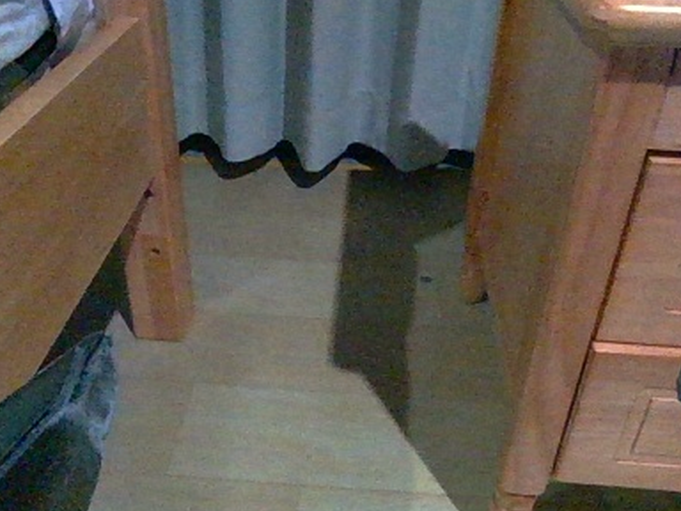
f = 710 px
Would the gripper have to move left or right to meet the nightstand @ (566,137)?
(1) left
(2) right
(2) right

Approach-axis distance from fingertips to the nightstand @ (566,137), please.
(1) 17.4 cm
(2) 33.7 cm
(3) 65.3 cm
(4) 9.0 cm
(2) 33.7 cm

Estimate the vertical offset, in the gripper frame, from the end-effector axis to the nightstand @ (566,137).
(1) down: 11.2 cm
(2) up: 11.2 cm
(1) down: 11.2 cm

